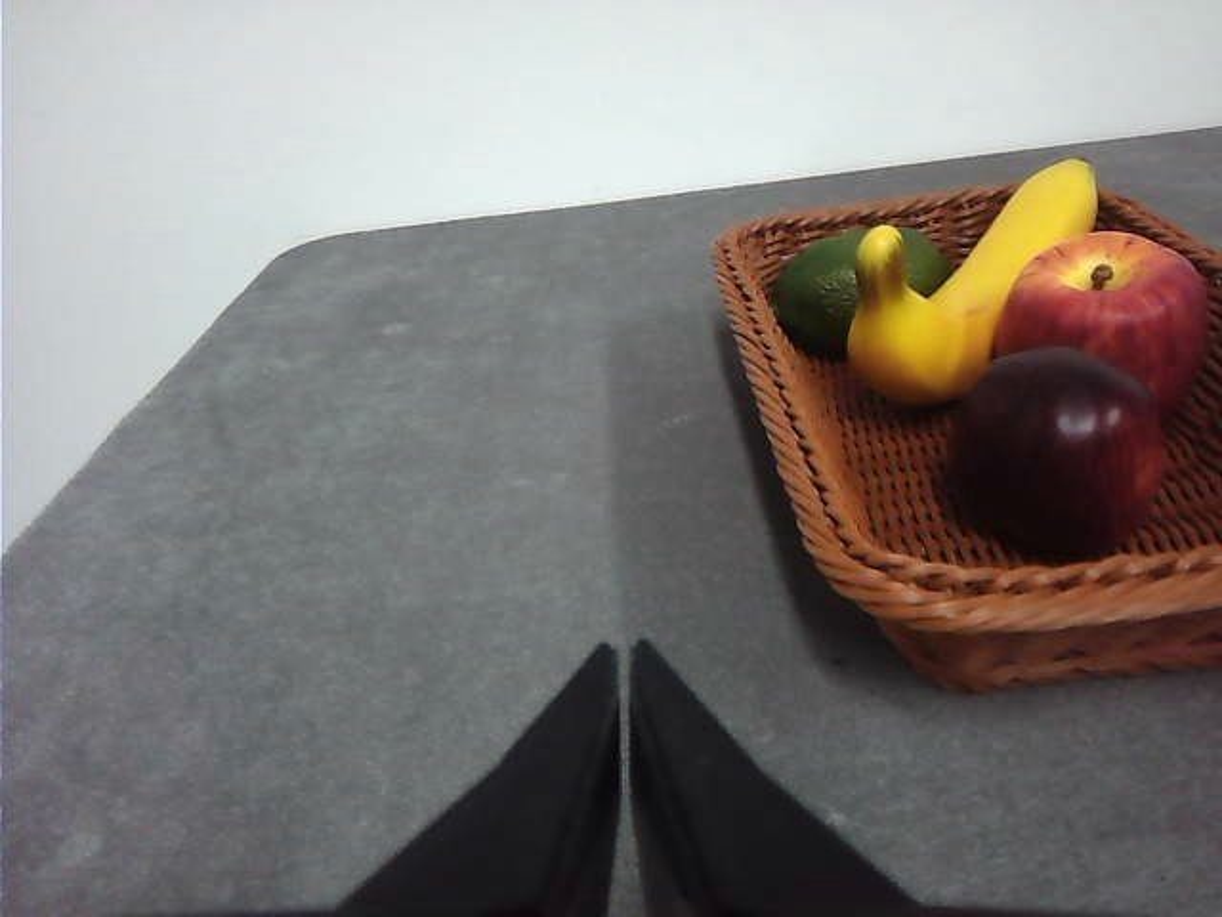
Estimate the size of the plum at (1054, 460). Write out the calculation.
Real span ~ 6.5 cm
Endpoints: (1036, 552), (1076, 350)
Apparent span = sqrt((1076 - 1036)**2 + (552 - 350)**2) = 206 px
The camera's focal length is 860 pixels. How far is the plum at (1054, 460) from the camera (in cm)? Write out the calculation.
Distance = focal length * real span / apparent span = 860 * 6.5 / 206 = 27.1 cm
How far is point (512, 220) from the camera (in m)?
0.70
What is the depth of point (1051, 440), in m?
0.26
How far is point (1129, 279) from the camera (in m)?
0.31
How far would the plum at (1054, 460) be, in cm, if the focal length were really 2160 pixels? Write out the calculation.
Distance = focal length * real span / apparent span = 2160 * 6.5 / 206 = 68.2 cm
